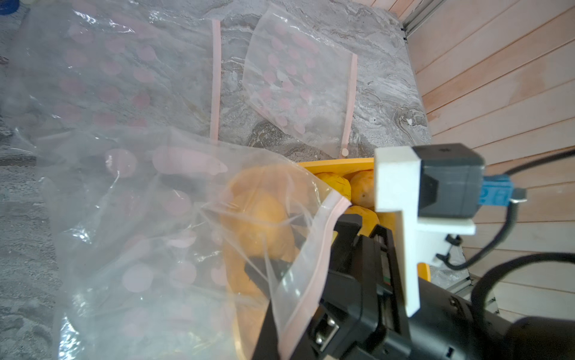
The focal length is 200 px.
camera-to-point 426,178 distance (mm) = 95
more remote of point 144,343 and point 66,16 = point 66,16
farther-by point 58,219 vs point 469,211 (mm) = 155
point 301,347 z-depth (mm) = 62
